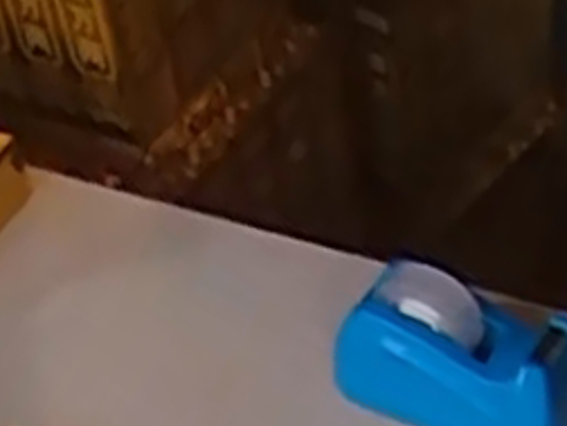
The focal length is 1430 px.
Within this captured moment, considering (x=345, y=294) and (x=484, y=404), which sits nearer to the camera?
(x=484, y=404)

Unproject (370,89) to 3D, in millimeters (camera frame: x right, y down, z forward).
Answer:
(68, -98, 1124)

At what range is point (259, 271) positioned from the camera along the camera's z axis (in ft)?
2.454

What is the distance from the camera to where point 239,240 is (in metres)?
0.778

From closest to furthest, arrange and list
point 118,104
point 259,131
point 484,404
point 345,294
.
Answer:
point 484,404, point 345,294, point 118,104, point 259,131

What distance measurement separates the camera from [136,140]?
889mm

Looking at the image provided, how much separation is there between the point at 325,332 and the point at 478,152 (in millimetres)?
589

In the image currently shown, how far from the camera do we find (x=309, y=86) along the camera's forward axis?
1.040 m

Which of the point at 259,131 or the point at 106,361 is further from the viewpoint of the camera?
the point at 259,131

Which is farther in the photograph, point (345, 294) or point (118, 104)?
point (118, 104)

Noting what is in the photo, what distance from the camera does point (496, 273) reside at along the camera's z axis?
1.260 metres

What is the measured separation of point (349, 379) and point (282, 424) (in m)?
0.042

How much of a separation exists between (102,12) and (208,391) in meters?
0.250

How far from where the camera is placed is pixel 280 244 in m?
0.771

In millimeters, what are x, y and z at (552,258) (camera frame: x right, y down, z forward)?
(238, 40, 1255)

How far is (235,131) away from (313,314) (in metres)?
0.266

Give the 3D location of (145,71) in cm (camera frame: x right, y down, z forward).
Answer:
(-8.4, -8.6, 87.1)

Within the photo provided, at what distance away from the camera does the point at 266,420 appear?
68.6 cm

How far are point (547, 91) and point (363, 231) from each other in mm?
281

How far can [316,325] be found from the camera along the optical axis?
0.713 m

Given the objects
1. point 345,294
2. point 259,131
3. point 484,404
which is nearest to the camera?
point 484,404

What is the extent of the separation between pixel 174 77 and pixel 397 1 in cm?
25.0

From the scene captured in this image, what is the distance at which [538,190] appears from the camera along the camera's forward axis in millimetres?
1289
